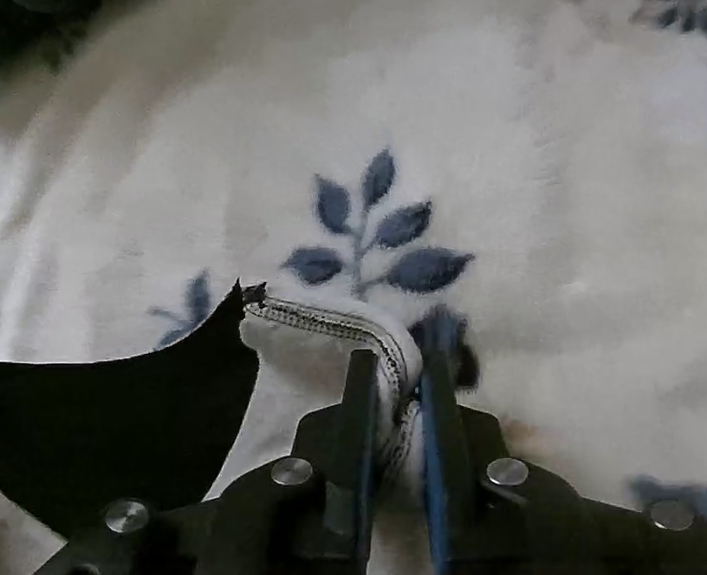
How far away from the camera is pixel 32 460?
7.89 inches

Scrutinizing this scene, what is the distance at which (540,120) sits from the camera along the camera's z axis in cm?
17.0

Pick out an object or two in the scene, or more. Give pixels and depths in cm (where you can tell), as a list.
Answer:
- black inner panel (107, 421): 19.5 cm
- small white garment (315, 335)

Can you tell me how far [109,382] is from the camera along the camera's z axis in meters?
0.20

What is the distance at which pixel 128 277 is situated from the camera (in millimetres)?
208

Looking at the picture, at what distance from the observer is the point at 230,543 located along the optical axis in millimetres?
68

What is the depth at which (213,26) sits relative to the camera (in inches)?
8.44

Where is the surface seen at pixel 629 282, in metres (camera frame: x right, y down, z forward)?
(0.088, 0.000, 0.154)

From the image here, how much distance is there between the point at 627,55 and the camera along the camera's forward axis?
0.533 ft

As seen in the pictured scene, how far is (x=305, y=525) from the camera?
7.7 centimetres

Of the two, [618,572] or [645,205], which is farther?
[645,205]

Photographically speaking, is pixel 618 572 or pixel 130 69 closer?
pixel 618 572

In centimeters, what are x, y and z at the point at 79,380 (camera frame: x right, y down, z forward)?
(-11.6, 4.1, 20.1)

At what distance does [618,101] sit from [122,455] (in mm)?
229

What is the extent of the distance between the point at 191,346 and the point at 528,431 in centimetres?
12.1

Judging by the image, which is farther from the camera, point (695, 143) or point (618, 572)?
point (695, 143)

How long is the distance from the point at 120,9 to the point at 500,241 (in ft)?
0.73

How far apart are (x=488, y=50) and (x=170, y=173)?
0.14 meters
